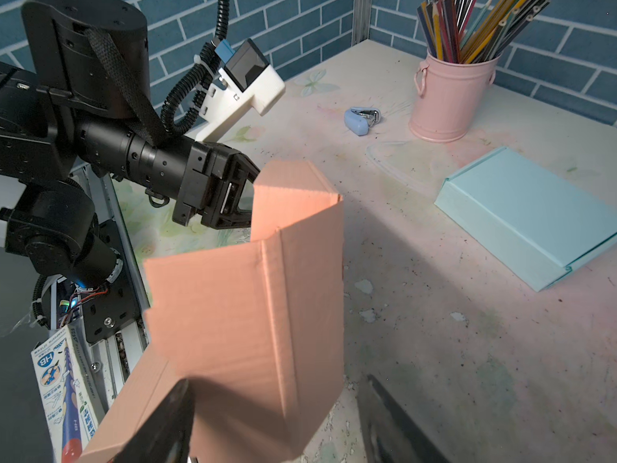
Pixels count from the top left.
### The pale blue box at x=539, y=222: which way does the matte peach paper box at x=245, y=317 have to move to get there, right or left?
right

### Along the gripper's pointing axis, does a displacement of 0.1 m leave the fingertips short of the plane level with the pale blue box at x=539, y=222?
yes

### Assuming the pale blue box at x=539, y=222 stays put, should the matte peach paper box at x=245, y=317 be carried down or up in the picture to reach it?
up

